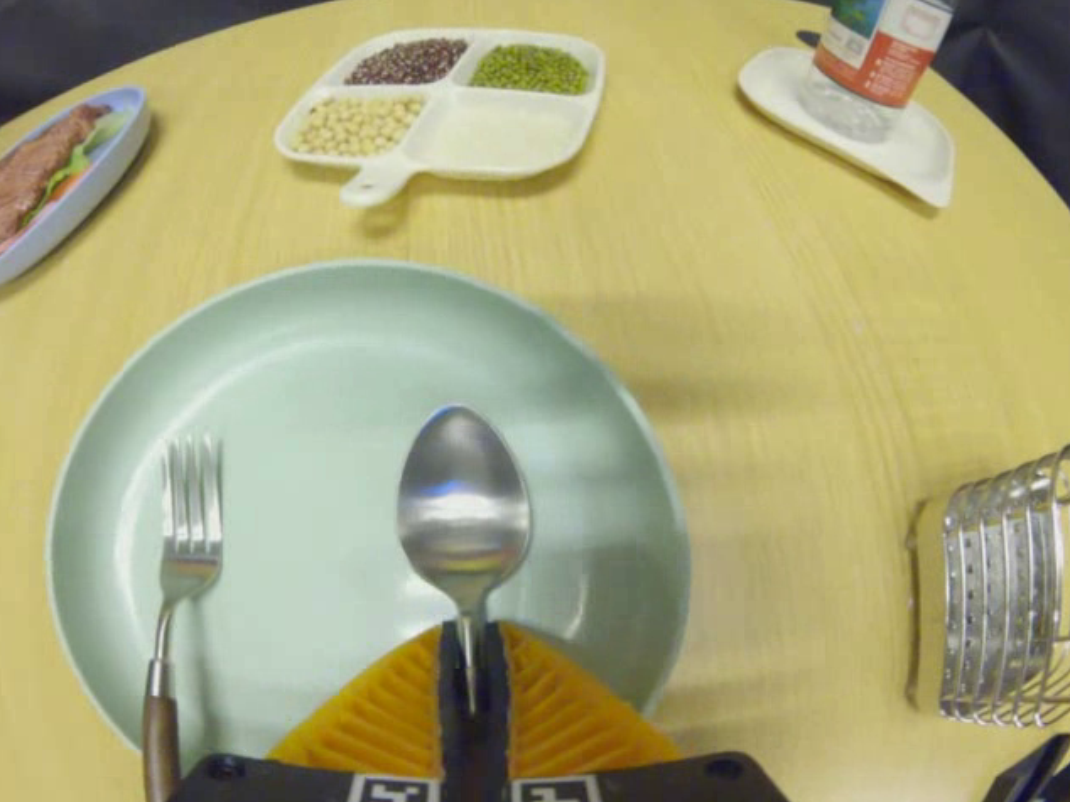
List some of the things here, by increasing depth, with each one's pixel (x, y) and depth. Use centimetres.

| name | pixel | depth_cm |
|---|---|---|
| light green plate | [316, 384] | 17.9 |
| white divided plate | [461, 130] | 23.3 |

